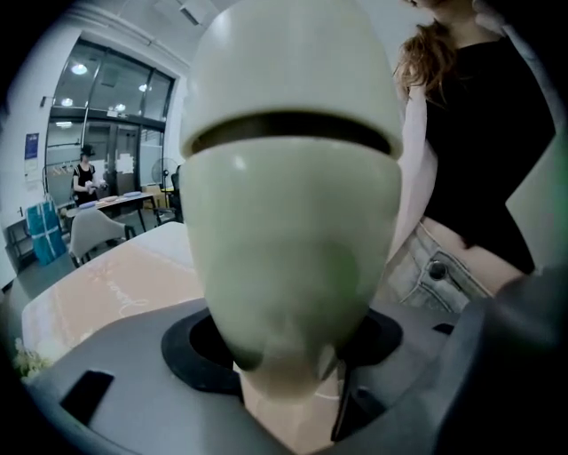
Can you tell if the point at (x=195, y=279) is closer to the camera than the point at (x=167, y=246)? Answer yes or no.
Yes

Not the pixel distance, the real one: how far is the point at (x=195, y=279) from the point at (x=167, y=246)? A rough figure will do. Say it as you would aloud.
Two hundred eleven millimetres

